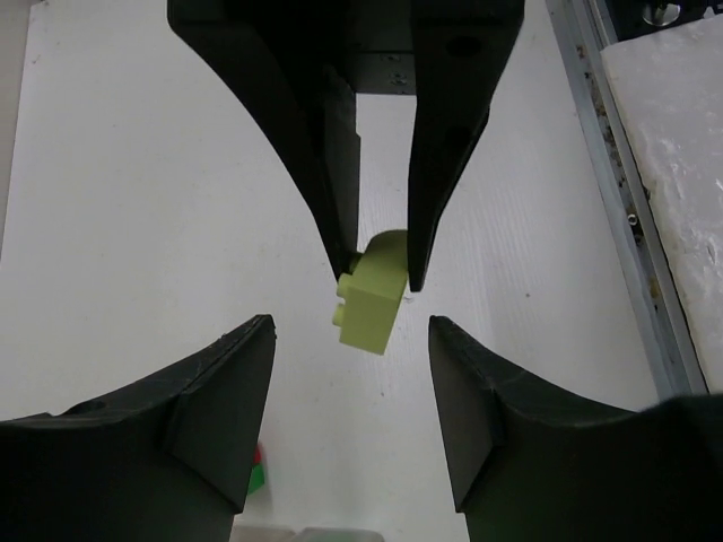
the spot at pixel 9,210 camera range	0.58 m
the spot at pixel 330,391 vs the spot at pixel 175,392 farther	the spot at pixel 330,391
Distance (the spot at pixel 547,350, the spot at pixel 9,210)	0.67 m
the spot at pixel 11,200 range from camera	0.58 m
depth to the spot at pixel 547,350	0.37 m
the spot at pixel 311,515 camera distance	0.38 m
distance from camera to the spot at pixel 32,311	0.53 m
